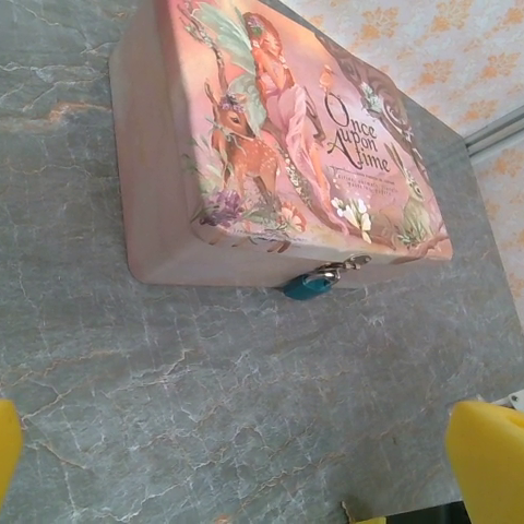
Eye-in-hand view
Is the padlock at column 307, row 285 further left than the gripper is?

No

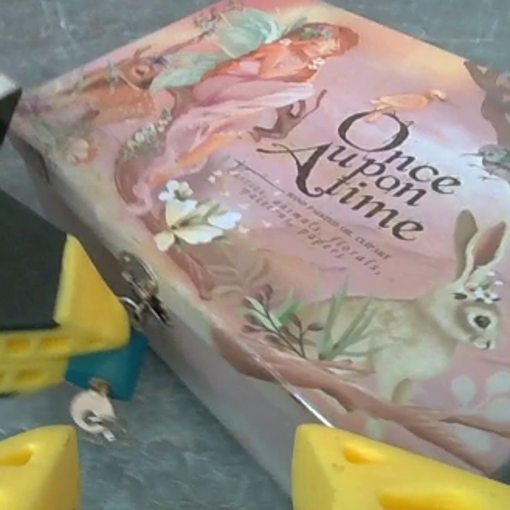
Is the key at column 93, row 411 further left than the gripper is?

Yes

